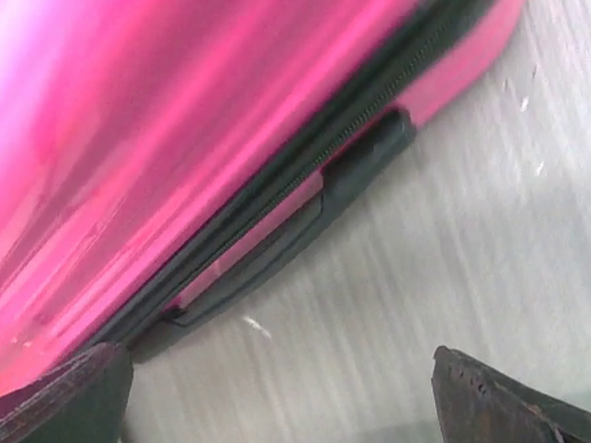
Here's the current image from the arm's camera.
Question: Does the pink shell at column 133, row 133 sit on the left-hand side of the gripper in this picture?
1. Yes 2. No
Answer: 1. Yes

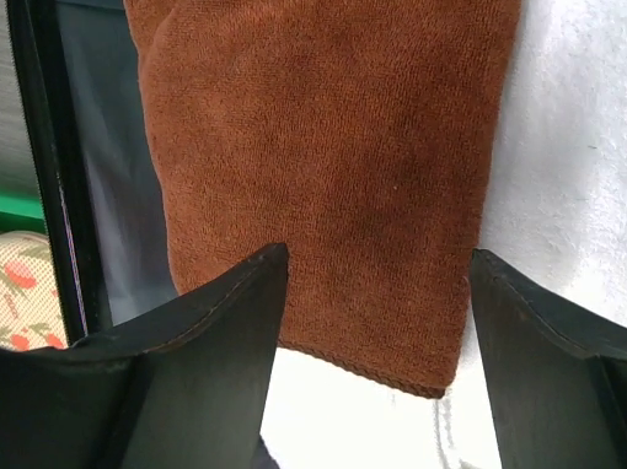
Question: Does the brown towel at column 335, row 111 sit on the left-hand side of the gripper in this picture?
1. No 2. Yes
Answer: 2. Yes

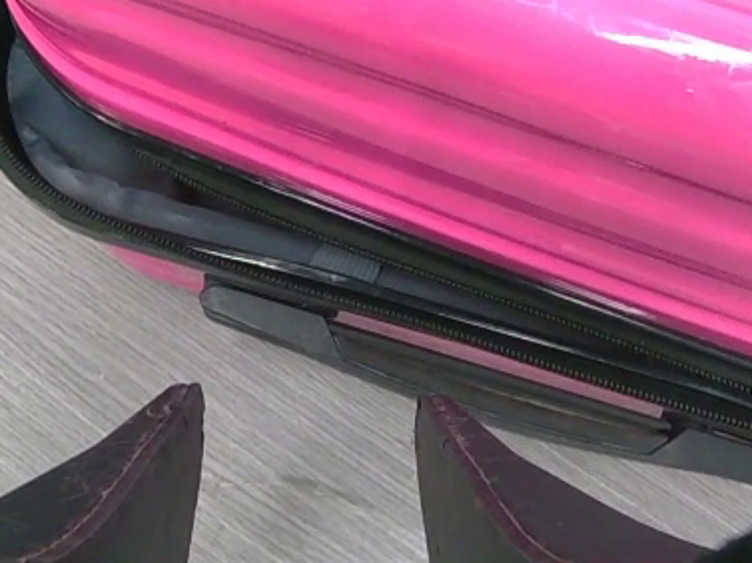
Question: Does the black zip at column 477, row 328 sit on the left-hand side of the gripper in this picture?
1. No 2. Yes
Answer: 1. No

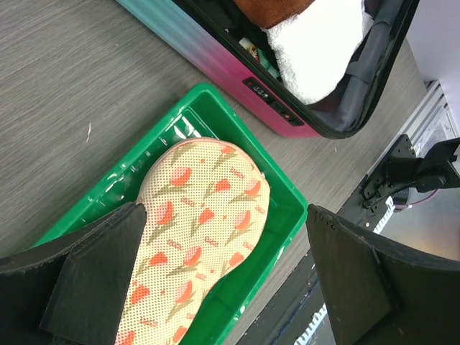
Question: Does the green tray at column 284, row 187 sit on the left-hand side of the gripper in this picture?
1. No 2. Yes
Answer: 1. No

